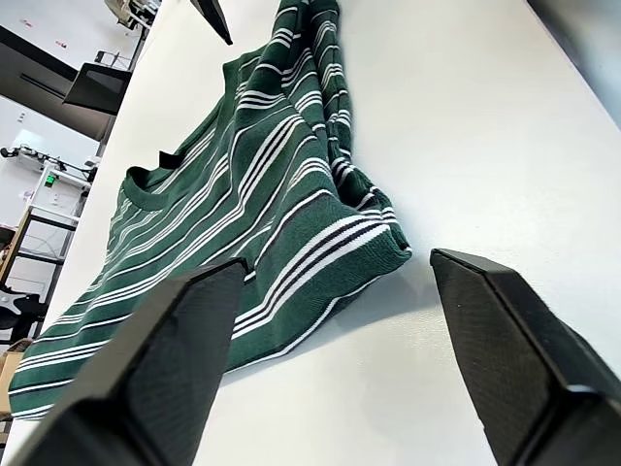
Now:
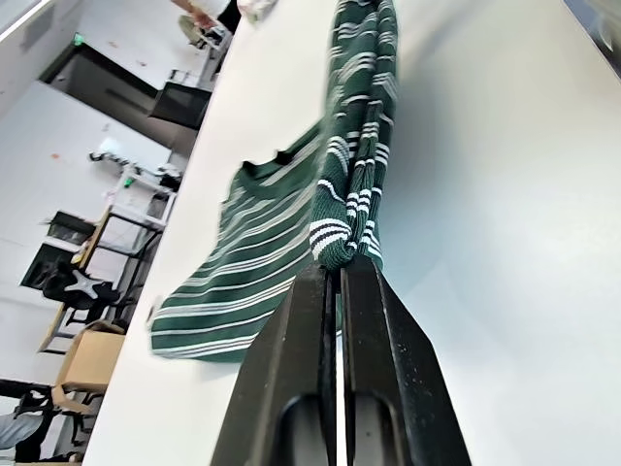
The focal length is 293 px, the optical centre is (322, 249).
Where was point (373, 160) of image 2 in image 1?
moved
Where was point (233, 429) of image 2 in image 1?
on the gripper
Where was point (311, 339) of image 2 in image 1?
on the gripper
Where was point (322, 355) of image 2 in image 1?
on the gripper
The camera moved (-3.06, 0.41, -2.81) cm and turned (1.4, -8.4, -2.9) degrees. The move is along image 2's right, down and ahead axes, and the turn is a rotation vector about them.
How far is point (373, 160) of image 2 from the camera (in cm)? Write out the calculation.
Same point in image 1: it moved, so can't triangulate
Estimated depth ≈ 11.9 cm
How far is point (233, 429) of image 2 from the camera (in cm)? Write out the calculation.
Same point in image 1: it moves with the camera, so can't triangulate
Estimated depth ≈ 5.2 cm
